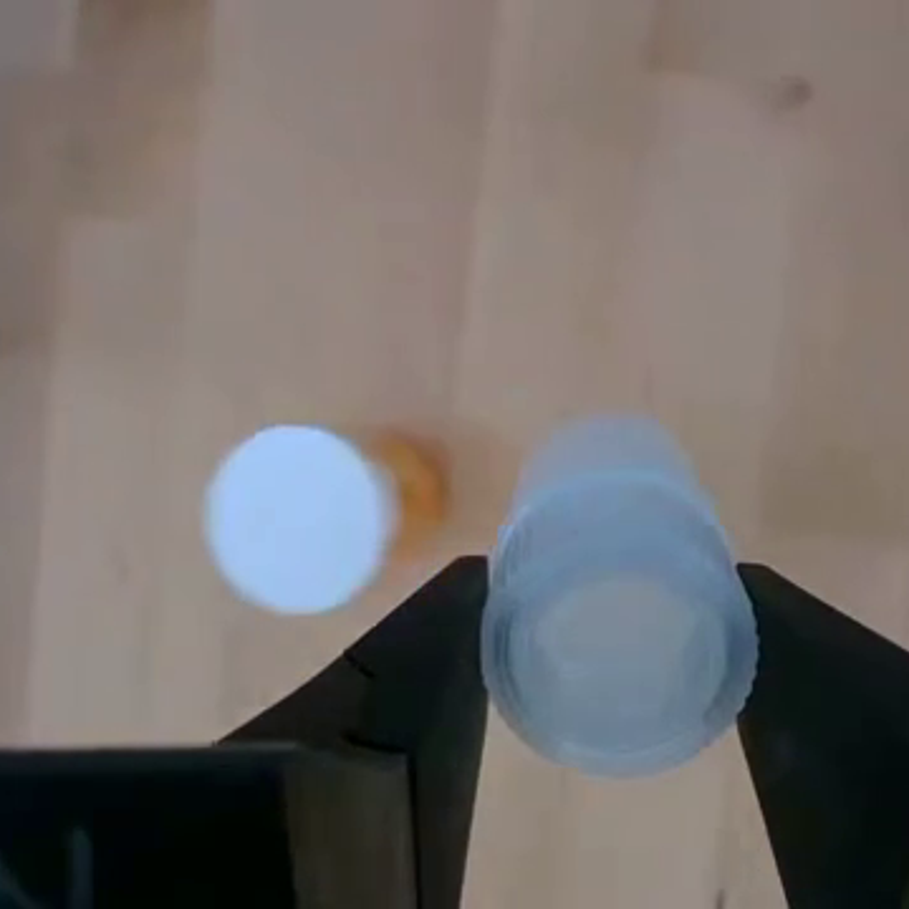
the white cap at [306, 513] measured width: 1.8 in
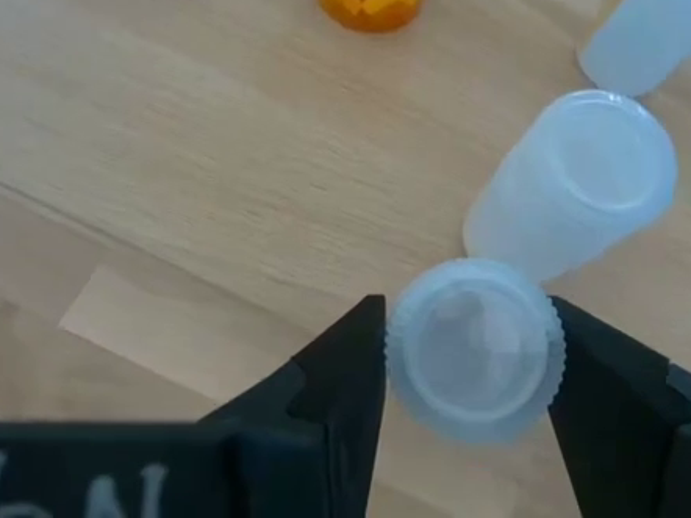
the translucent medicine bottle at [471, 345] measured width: 1.2 in
